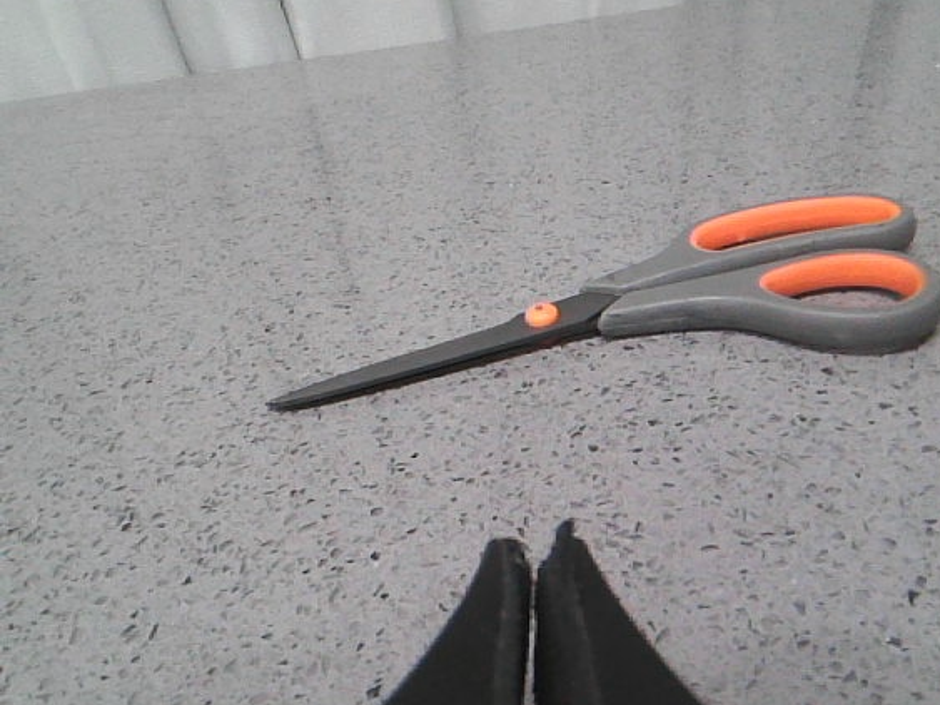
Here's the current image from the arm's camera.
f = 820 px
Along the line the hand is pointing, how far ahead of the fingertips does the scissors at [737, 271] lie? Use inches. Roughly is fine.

approx. 6 inches

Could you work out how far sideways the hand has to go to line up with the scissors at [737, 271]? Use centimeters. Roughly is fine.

right: 6 centimeters

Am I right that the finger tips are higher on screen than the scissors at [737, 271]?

no

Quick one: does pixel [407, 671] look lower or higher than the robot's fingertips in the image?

lower

